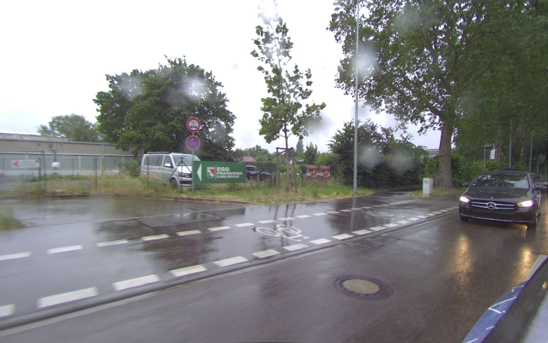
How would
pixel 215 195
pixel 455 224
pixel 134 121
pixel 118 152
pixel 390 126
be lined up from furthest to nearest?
pixel 118 152 > pixel 134 121 > pixel 390 126 > pixel 215 195 > pixel 455 224

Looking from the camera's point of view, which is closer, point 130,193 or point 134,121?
point 130,193

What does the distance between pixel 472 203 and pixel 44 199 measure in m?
16.2

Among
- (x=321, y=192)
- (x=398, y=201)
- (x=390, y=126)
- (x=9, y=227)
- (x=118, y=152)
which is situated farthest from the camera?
(x=118, y=152)

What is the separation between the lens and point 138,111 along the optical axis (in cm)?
3386

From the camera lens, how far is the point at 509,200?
7590mm

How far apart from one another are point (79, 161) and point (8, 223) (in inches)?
1299

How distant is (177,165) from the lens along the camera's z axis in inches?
476

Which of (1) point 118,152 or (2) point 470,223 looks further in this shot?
(1) point 118,152

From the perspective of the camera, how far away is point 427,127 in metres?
16.7

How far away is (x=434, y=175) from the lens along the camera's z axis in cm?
1927

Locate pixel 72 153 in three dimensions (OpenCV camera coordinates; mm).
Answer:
(-23325, -1726, 33389)

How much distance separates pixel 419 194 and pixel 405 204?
5588 mm

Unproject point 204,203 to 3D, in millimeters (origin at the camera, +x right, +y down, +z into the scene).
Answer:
(-2373, 1214, 10244)

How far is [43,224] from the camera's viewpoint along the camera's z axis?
621 centimetres

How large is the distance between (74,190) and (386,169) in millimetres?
20979

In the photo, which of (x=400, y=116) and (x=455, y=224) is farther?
(x=400, y=116)

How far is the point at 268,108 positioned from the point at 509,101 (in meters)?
26.1

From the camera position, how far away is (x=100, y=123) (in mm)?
44515

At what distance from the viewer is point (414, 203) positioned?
39.6 ft

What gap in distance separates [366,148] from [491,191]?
13638 millimetres

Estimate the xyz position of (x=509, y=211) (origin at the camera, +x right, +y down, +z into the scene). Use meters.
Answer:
(6.38, 1.10, 7.56)

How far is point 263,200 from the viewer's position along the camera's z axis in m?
11.0
